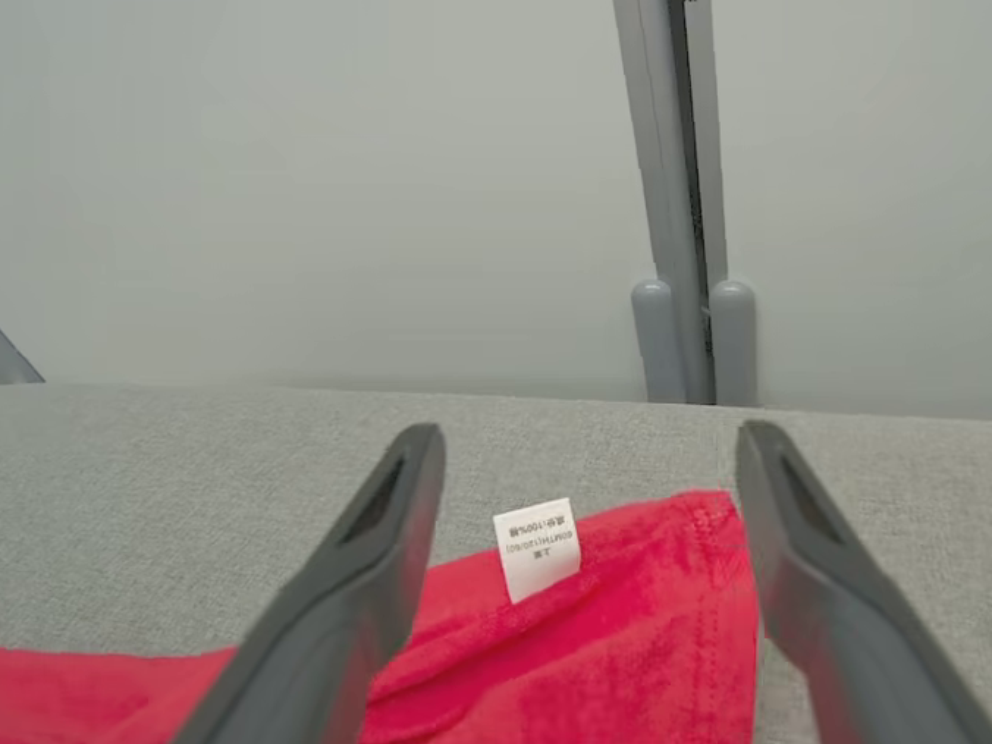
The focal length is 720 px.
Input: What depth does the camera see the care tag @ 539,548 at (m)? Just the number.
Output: 0.24
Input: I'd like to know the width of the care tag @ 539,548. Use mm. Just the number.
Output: 26
